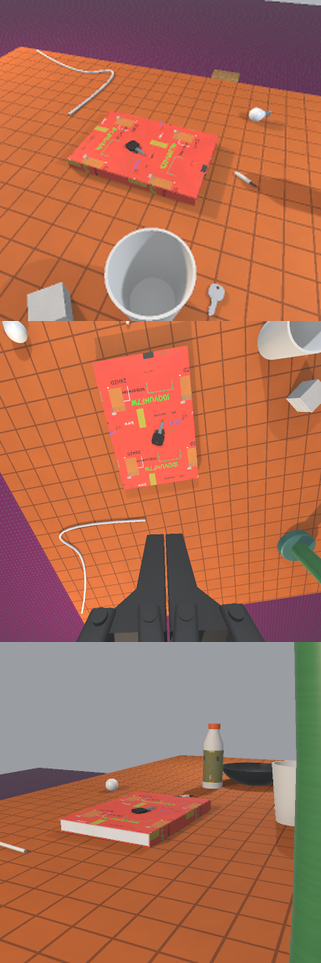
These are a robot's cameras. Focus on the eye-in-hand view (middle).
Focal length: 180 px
[request] What's the depth of the bulb located at (x=15, y=331) in this frame? Report lengths in m. Round it. Return JSON.
[reply] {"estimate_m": 0.29}
[request] What's the z-distance of the point at (x=251, y=614) from the camera? Report lengths in m. Round it. Return JSON.
[reply] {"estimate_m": 1.78}
[request] What's the camera depth reading for the point at (x=43, y=452)? Report lengths in m. Round it. Return JSON.
[reply] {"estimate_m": 0.39}
[request] Distance, the bulb located at (x=15, y=331) to the cup located at (x=303, y=333)? Report lengths in m. Round it. Return JSON.
[reply] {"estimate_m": 0.47}
